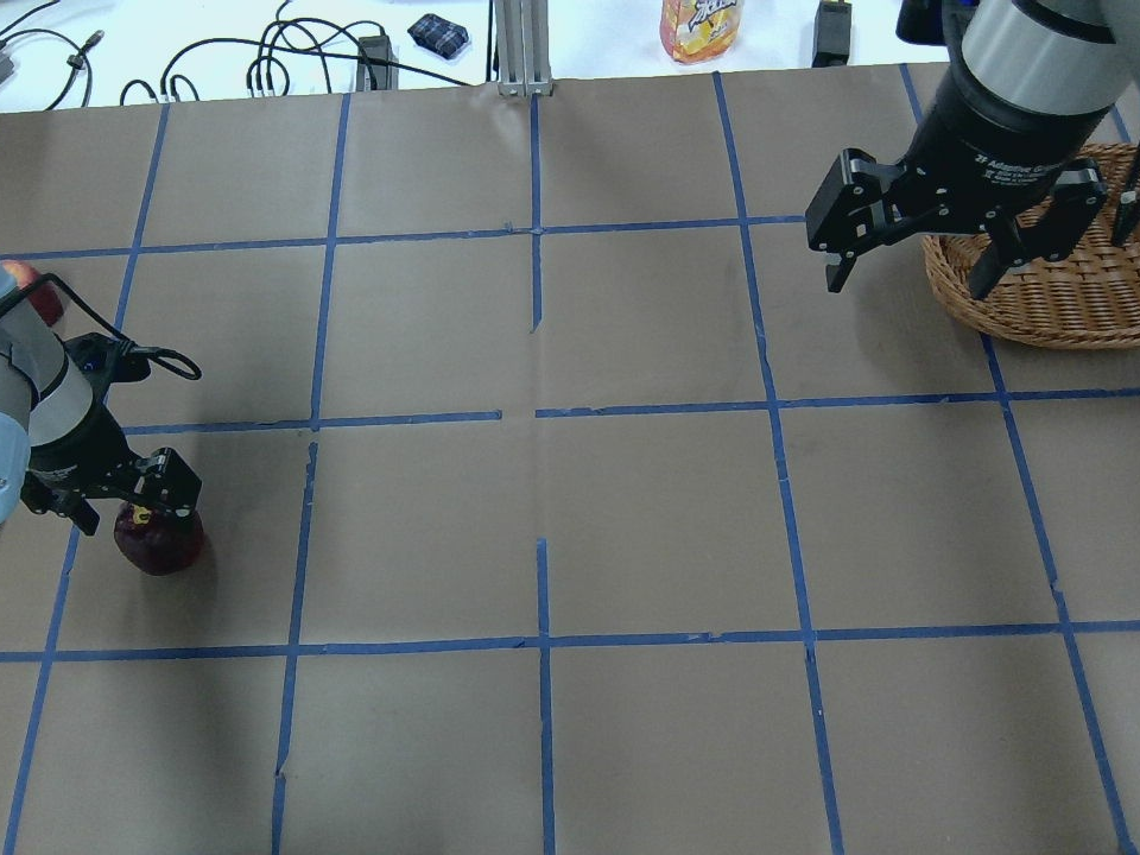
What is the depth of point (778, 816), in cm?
71.4
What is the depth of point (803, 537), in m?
0.812
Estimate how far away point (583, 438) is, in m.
0.871
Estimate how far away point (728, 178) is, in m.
0.997
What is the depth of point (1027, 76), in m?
0.364
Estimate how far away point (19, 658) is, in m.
0.803
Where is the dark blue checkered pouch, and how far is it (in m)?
(442, 37), 1.206 m
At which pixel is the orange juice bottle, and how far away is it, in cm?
(691, 31), 114.3 cm
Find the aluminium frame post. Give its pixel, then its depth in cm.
(524, 67), 102.7 cm
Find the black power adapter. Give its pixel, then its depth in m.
(833, 21), 1.161 m
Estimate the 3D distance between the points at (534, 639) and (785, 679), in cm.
23.3
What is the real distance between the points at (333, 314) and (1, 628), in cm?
46.3
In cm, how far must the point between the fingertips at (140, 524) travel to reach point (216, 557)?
8.5
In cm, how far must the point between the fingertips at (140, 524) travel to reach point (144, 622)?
10.3
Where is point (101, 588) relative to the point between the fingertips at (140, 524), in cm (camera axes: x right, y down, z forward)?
-6.1, 7.0, 4.7
